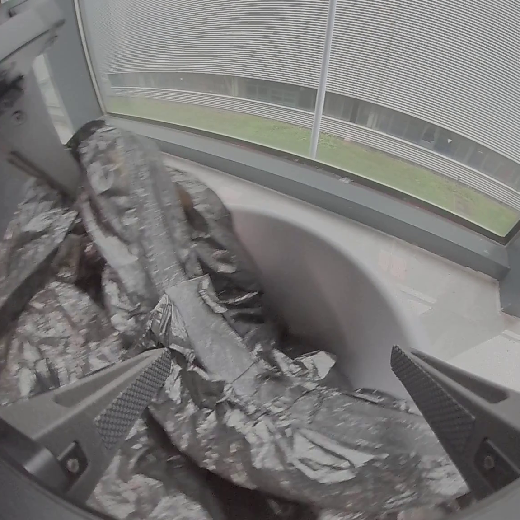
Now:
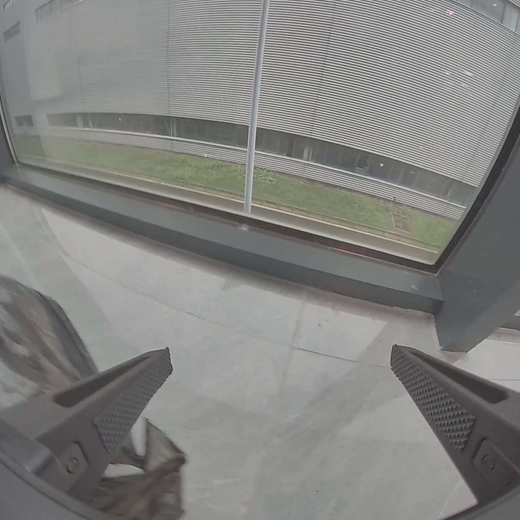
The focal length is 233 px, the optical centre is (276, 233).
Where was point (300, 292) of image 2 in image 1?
[389, 241]
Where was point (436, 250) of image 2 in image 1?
[504, 227]
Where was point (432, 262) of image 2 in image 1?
[502, 234]
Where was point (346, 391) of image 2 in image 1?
[423, 327]
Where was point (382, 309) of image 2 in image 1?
[455, 267]
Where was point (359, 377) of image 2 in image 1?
[434, 318]
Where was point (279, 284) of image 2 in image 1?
[371, 233]
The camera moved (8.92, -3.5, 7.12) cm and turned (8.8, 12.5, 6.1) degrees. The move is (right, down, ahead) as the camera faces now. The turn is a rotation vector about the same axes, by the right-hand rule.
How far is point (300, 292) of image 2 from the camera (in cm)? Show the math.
Same point in image 1: (389, 241)
Lens distortion: too large to triangulate
Estimated depth ~ 40.6 cm
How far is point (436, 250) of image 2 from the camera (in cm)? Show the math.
Same point in image 1: (504, 227)
Lens distortion: too large to triangulate
Estimated depth ~ 41.0 cm
